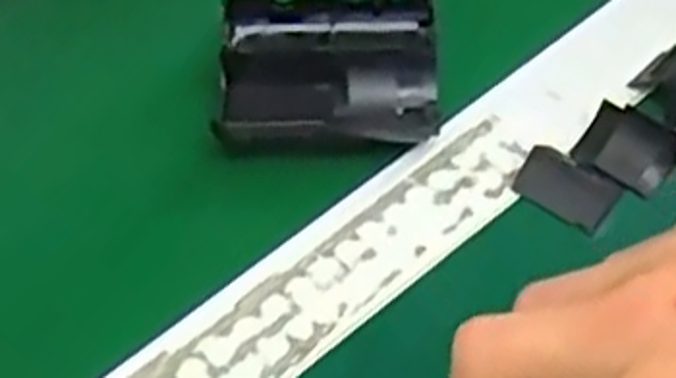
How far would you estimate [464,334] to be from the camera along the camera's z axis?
30.6 centimetres

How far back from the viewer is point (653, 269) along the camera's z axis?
11.03 inches

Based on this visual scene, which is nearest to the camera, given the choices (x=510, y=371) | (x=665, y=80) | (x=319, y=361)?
(x=510, y=371)

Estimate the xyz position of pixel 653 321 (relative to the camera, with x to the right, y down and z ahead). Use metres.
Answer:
(0.072, 0.030, 0.266)

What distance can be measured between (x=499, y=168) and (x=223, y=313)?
0.359ft

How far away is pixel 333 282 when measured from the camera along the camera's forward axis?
0.382 m

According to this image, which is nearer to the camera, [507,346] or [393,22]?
[507,346]

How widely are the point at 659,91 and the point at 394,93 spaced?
9.4cm

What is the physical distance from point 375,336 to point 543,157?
0.296 ft

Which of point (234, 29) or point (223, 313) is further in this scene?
point (234, 29)

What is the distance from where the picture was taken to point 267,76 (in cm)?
42.3

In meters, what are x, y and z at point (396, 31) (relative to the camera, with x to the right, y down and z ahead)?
(0.022, -0.059, 0.438)

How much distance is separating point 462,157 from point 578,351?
142 millimetres

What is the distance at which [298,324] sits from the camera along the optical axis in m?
0.374

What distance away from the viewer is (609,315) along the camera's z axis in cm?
27.8

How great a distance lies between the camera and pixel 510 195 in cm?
40.1

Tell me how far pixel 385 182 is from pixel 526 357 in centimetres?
12.5

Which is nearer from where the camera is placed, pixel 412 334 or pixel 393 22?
pixel 412 334

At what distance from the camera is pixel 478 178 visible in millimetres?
407

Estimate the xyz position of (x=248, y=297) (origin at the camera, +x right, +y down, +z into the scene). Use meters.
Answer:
(-0.029, 0.035, 0.380)

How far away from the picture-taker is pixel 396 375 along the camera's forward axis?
1.213 feet

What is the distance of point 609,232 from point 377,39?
11.9cm

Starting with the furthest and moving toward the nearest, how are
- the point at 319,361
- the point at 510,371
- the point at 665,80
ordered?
1. the point at 665,80
2. the point at 319,361
3. the point at 510,371
